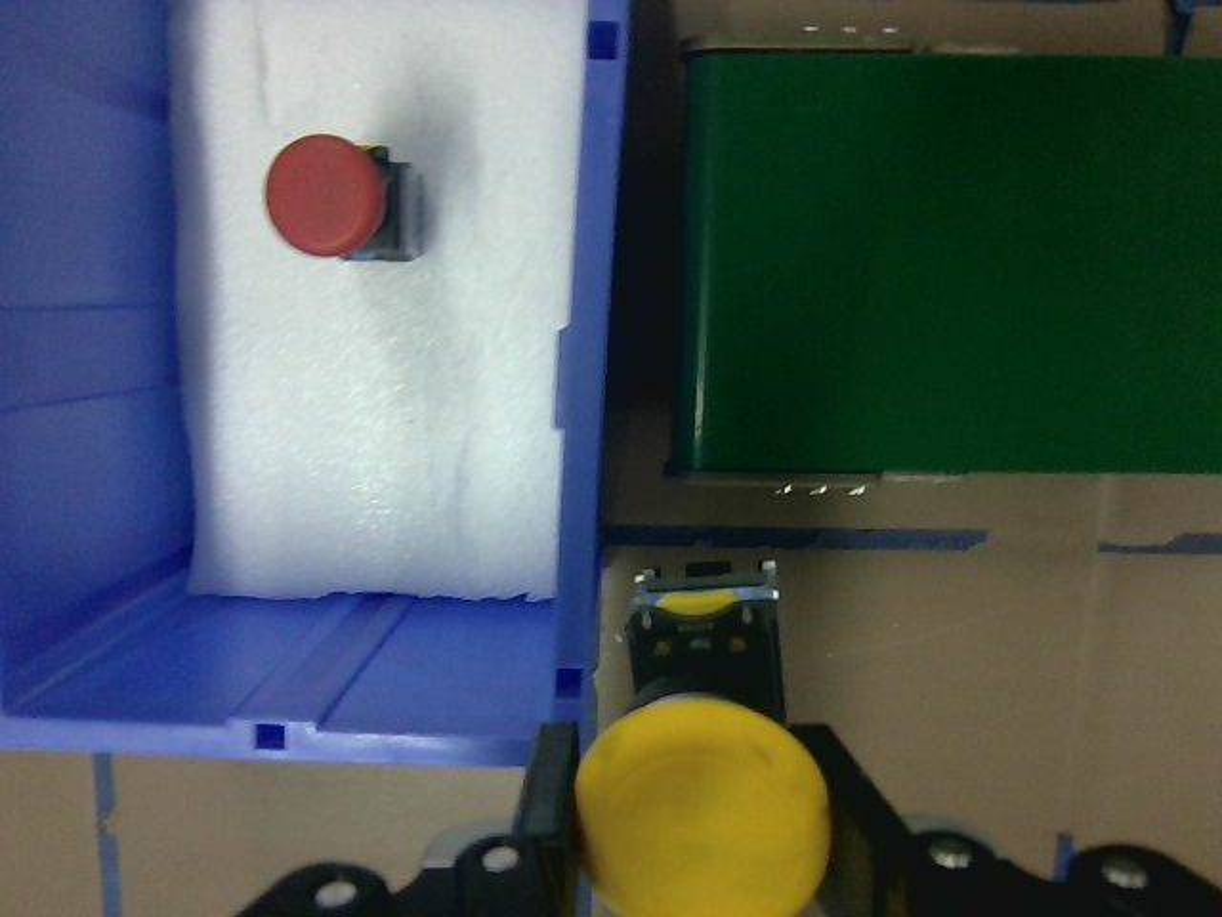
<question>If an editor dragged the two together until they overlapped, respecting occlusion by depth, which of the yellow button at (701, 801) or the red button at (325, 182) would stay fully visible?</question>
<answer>the yellow button</answer>
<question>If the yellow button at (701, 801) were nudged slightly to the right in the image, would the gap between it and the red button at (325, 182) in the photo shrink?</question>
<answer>no</answer>
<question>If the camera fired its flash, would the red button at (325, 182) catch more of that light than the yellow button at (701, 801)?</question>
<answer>no</answer>
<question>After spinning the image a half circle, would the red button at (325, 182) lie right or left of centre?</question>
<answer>right</answer>
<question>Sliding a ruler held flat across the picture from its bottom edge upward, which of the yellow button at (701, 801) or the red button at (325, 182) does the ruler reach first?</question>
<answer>the yellow button</answer>
